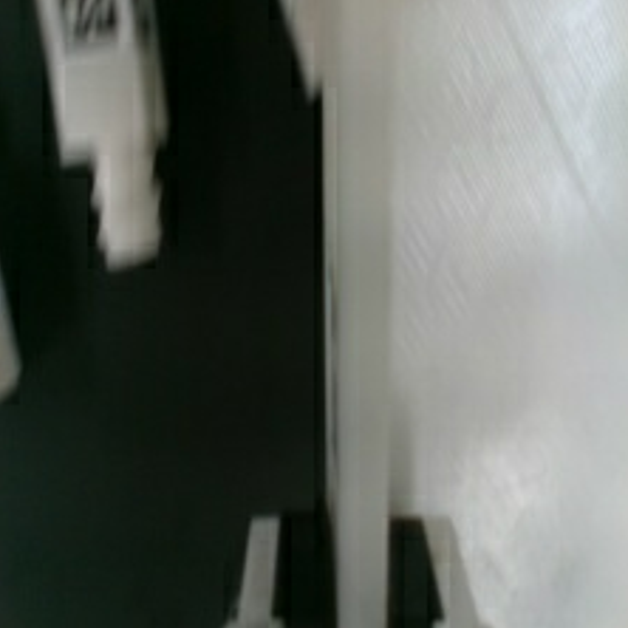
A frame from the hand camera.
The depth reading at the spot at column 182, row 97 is 193 millimetres.
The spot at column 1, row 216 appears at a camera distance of 195 millimetres.
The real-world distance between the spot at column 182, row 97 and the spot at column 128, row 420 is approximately 86 millimetres.
